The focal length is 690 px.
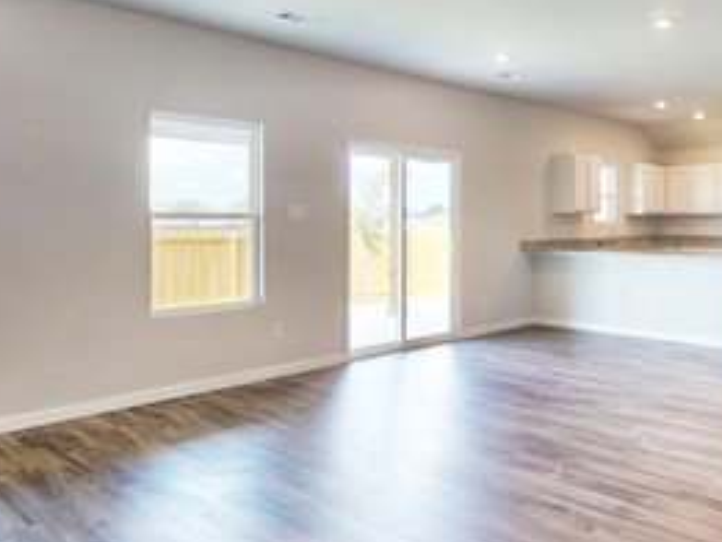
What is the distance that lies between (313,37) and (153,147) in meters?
1.44

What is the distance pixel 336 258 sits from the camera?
618 centimetres

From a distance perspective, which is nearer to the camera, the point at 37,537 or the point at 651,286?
the point at 37,537

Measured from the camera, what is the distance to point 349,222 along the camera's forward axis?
249 inches

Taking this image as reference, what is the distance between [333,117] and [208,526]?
12.6ft

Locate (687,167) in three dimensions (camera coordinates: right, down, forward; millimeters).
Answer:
(4892, -1542, 9442)

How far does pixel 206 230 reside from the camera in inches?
217

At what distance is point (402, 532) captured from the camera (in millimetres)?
2916

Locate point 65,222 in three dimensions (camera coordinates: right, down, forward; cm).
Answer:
(-181, -33, 481)

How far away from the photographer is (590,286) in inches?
295

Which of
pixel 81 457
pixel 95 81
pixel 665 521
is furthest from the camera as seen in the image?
pixel 95 81

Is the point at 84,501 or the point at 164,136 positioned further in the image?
the point at 164,136

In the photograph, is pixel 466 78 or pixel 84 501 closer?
pixel 84 501

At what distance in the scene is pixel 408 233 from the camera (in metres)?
6.80

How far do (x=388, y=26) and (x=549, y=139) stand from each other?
3.77 m

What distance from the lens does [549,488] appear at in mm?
3228

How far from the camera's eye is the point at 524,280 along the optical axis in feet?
26.1

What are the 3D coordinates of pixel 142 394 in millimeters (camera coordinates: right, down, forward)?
(-1432, 825, 5208)

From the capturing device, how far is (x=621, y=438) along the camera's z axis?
3859 millimetres

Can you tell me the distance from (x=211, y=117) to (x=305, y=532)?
3.38 meters

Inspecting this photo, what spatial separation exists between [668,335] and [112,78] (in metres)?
5.49

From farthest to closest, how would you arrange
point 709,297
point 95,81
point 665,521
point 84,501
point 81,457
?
point 709,297 > point 95,81 > point 81,457 > point 84,501 > point 665,521

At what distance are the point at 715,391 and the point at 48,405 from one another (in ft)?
14.7
